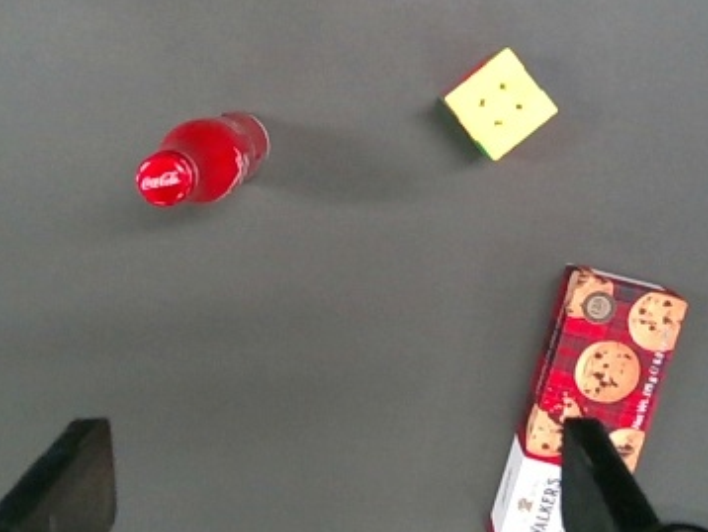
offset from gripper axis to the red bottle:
Left 9.0cm, then up 2.5cm.
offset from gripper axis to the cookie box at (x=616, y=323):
Right 18.1cm, then down 10.8cm.
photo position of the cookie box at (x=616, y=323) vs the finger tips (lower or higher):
Higher.
